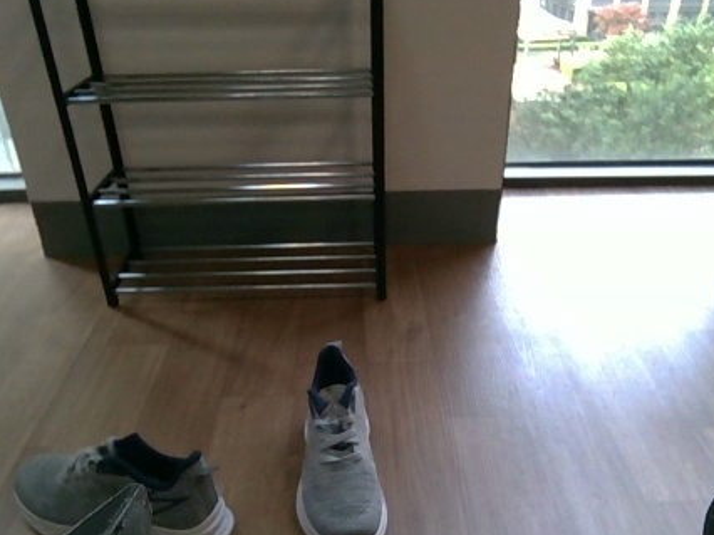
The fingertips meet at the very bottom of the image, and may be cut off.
Q1. If I wanted my jaws lined up with the sneakers near (126, 497), how far would I slide sideways?
A1. Left: 4.3 cm.

Q2. In the gripper's frame of reference, is the sneakers near (126, 497) up or down from the jaws' axis, and how much?
A2. Up: 0.6 cm.

